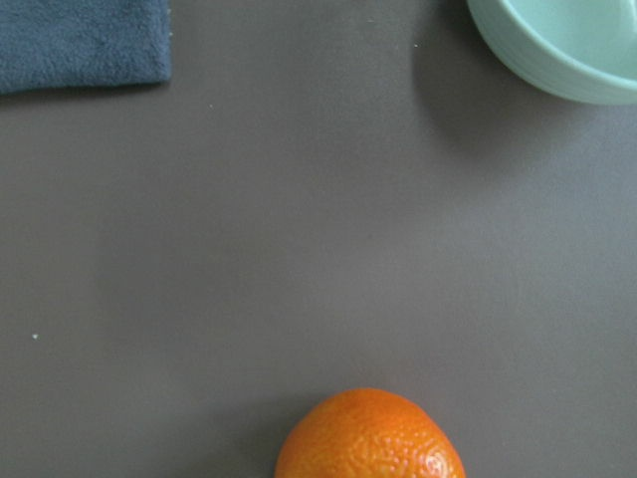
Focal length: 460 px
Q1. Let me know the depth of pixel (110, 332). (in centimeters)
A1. 20.7 centimetres or so.

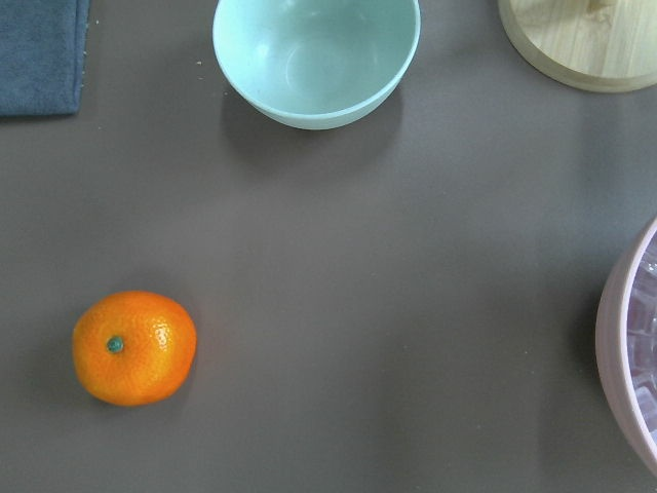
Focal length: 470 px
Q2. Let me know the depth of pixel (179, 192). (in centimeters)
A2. 35.3 centimetres or so.

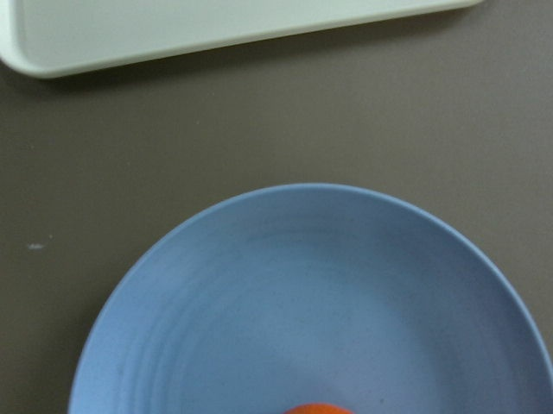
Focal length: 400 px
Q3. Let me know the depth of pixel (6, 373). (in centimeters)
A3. 21.3 centimetres or so.

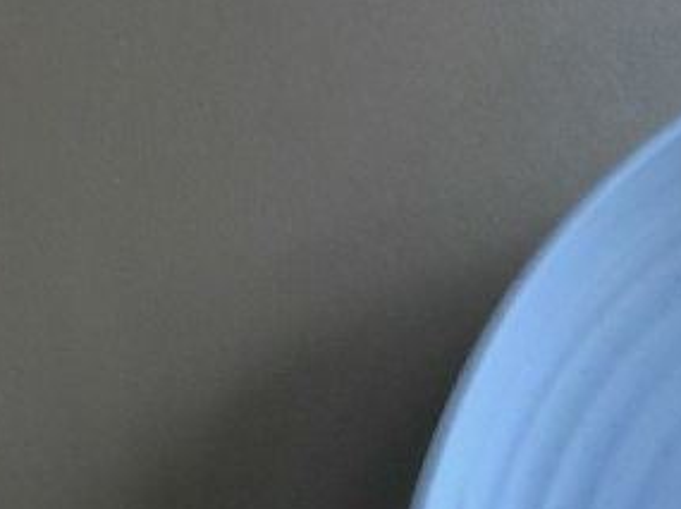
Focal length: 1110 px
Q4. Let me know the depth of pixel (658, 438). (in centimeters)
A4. 18.4 centimetres or so.

